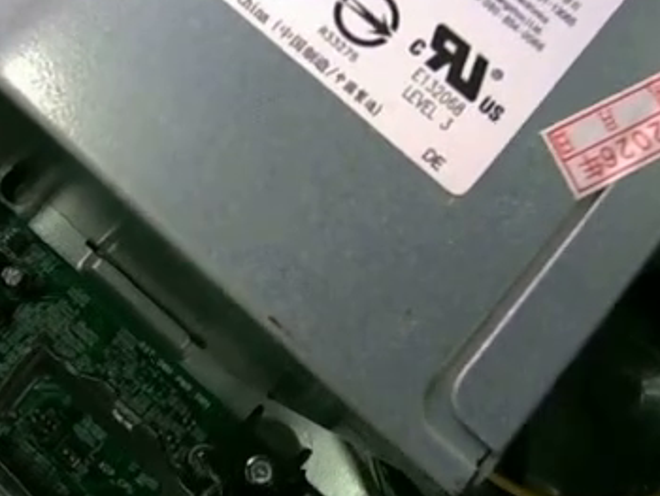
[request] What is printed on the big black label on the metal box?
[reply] The big label is white, not black.
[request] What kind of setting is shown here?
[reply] It is a close view of electronic hardware, with a metal box next to a circuit board.
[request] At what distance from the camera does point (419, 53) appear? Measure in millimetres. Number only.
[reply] 68
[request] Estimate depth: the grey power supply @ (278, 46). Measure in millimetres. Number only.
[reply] 65
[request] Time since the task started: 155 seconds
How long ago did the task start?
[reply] The task started 155 seconds ago.
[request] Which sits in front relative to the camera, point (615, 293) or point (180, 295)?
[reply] point (615, 293)
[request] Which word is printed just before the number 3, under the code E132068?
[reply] Level
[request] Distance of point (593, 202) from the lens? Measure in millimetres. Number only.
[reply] 70
